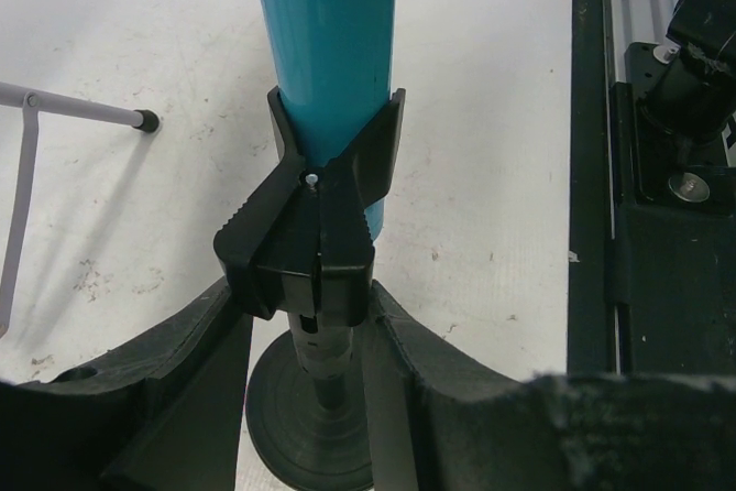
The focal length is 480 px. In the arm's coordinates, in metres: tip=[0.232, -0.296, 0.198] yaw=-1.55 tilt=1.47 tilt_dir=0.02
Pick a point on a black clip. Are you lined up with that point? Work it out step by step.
Black clip: at (312, 227)
Where the gripper would land if it went straight down: (303, 286)
Offset right in the picture ≈ 0.006 m
Offset up in the picture ≈ -0.005 m (measured parallel to the ground, though from here the point appears above the landing spot)
Picture right, in the arm's axes = (cos(yaw), sin(yaw)) = (cos(-1.55), sin(-1.55)) = (0.021, -1.000)
Picture up, in the arm's axes = (-sin(yaw), cos(yaw)) = (1.000, 0.021)
Move = offset right * picture right + offset up * picture up = 0.006 * (0.021, -1.000) + (-0.005) * (1.000, 0.021) = (-0.005, -0.006) m
Target = tip + move = (0.232, -0.296) + (-0.005, -0.006) = (0.227, -0.302) m
Distance to move = sqrt((-0.005)^2 + (-0.006)^2) = 0.008 m
Lined up (within 0.02 m)? 0.008 < 0.02, so yes
